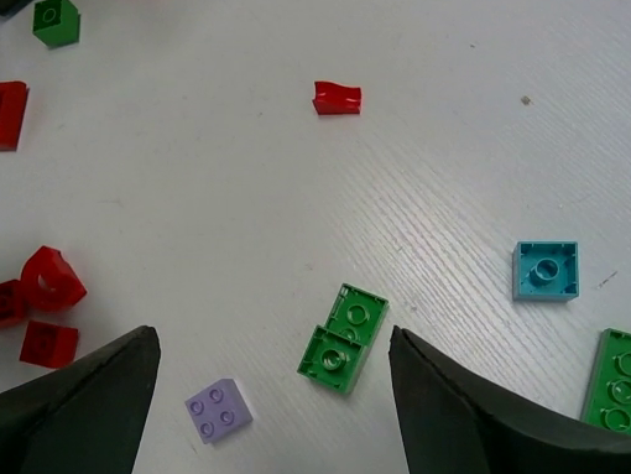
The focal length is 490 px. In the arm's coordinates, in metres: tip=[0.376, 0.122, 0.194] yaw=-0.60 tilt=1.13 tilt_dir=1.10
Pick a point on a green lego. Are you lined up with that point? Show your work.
Green lego: at (339, 340)
Where the gripper would land if lowered straight down: (346, 368)
Gap right in the image ≈ -0.005 m
Gap up in the image ≈ 0.017 m
Image right, in the arm's axes = (cos(yaw), sin(yaw)) = (cos(-0.60), sin(-0.60)) = (0.825, -0.565)
Image up, in the arm's axes = (-sin(yaw), cos(yaw)) = (0.565, 0.825)
Move = gap right * image right + gap up * image up = -0.005 * (0.825, -0.565) + 0.017 * (0.565, 0.825) = (0.005, 0.017) m
Target = tip + move = (0.376, 0.122) + (0.005, 0.017) = (0.381, 0.139) m
Distance to move = sqrt(0.005^2 + 0.017^2) = 0.018 m
Lined up (within 0.02 m)? 0.018 < 0.02, so yes
